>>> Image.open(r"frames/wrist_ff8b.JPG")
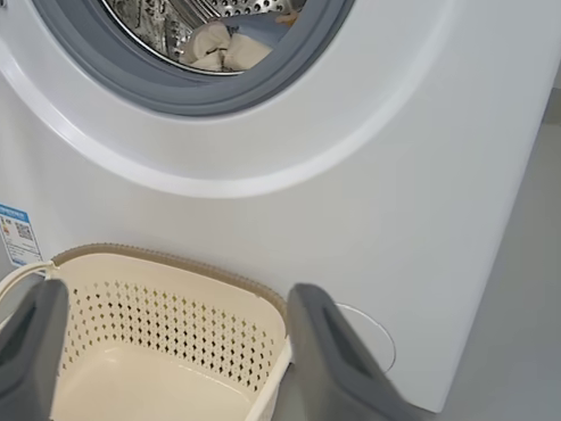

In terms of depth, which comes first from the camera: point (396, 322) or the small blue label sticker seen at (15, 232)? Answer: point (396, 322)
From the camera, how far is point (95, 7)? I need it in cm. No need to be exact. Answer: 51 centimetres
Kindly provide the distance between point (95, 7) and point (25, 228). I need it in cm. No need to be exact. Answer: 29 centimetres
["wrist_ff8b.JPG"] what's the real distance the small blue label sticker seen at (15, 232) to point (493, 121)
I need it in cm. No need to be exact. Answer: 55 centimetres
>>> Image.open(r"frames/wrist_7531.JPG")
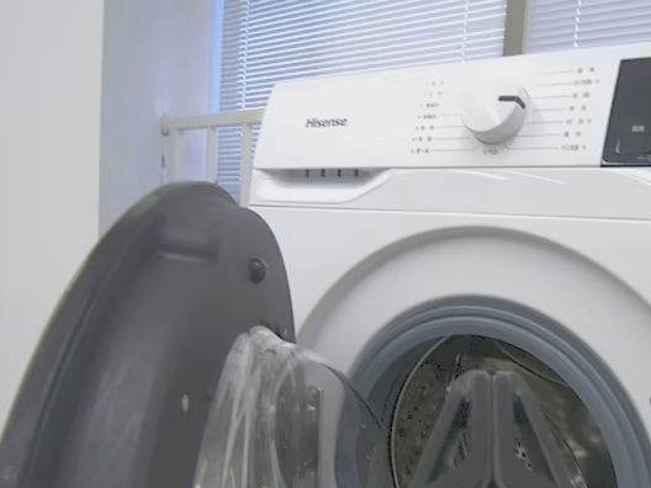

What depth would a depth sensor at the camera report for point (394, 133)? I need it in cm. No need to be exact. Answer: 54 centimetres
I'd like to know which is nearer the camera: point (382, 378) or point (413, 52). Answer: point (382, 378)
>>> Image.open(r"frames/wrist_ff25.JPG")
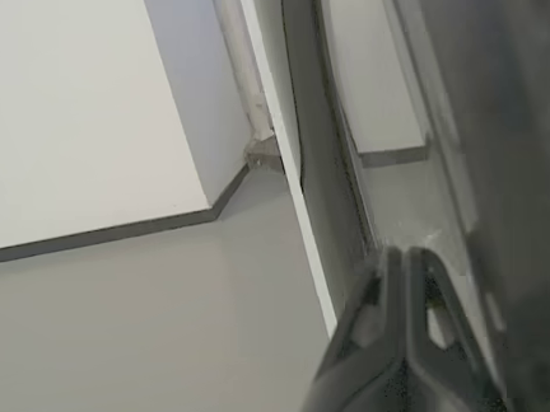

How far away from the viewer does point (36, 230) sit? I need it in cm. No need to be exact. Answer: 164 centimetres
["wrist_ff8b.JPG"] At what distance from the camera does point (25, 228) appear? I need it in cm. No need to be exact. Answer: 65 centimetres
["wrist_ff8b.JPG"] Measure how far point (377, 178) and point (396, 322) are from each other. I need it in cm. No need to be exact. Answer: 14 centimetres
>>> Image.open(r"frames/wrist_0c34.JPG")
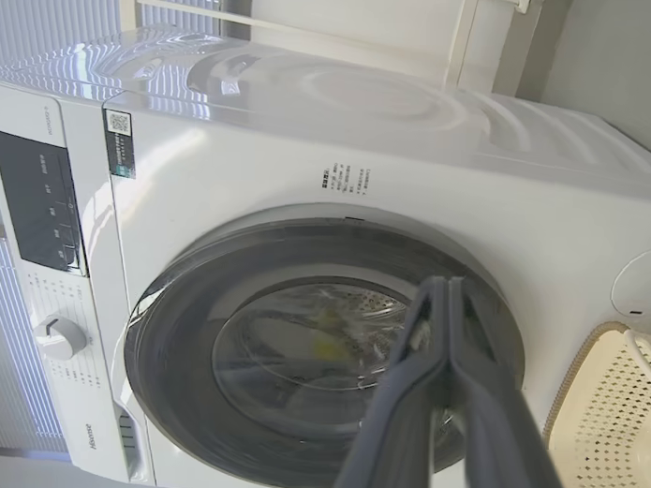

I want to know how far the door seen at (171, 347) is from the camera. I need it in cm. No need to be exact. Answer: 54 centimetres
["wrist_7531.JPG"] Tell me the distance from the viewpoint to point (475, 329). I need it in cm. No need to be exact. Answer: 46 centimetres
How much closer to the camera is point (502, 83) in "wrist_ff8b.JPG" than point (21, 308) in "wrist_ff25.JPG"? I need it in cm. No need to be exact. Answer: 103 centimetres
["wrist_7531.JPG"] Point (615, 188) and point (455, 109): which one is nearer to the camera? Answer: point (615, 188)
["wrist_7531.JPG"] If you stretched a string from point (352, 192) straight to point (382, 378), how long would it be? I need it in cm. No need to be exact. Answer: 17 centimetres
